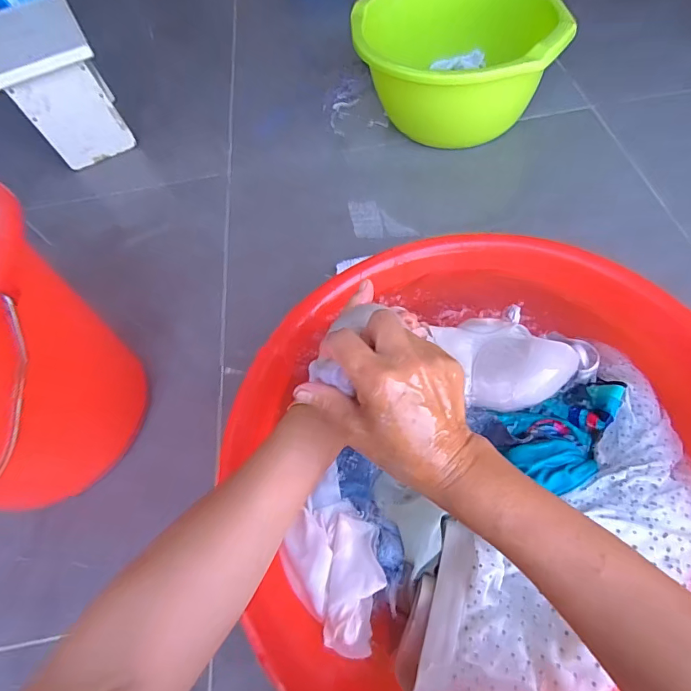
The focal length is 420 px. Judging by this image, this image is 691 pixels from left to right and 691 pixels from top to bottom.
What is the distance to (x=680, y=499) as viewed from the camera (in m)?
0.367

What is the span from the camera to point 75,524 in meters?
0.614

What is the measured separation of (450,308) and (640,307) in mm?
214

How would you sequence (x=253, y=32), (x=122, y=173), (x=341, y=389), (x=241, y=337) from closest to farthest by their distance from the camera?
(x=341, y=389) → (x=241, y=337) → (x=122, y=173) → (x=253, y=32)

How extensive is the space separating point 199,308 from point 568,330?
0.563 m

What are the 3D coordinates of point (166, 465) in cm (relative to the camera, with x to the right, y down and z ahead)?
(-25.7, 17.6, 66.9)

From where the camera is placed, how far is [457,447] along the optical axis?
0.268m

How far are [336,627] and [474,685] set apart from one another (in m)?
0.123

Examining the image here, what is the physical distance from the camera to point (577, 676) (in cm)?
32.3

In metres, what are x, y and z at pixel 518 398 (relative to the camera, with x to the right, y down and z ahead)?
(0.190, 0.057, 0.442)

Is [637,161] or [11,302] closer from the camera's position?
[11,302]

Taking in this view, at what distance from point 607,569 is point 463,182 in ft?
2.580

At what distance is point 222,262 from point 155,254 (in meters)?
0.138

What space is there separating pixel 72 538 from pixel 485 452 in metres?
0.588

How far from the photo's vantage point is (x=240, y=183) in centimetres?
87.4

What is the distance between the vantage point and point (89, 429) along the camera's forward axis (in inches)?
22.91

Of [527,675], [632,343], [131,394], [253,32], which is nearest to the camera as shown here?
[527,675]

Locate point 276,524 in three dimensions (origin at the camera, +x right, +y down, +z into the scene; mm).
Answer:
(-46, 127, 313)

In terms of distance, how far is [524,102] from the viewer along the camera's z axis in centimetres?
80.3

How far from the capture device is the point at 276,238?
0.807 metres

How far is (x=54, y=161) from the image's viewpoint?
3.344ft

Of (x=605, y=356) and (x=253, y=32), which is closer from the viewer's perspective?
(x=605, y=356)
